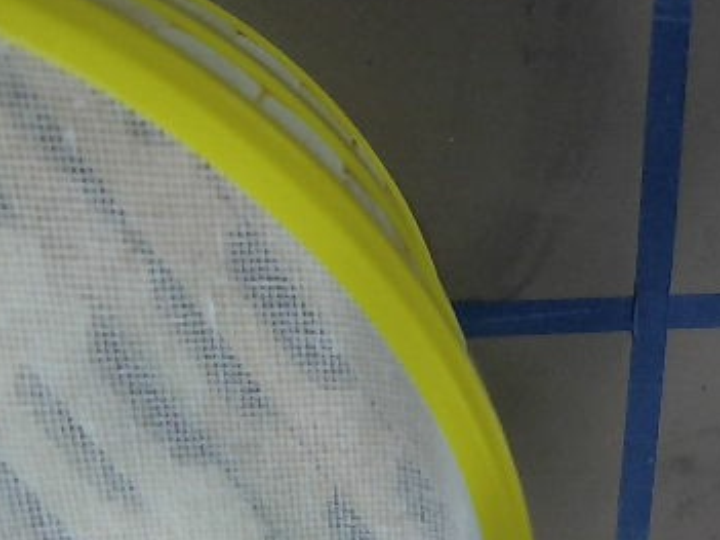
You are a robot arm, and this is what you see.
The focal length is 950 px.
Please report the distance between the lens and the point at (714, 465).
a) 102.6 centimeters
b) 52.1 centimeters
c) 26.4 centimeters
c) 26.4 centimeters

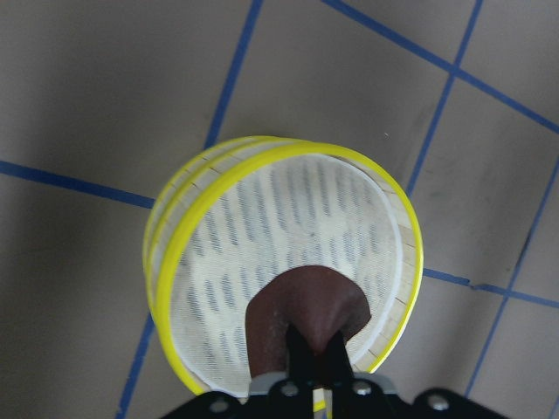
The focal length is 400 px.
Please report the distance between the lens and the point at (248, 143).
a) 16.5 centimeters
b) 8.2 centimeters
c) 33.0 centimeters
c) 33.0 centimeters

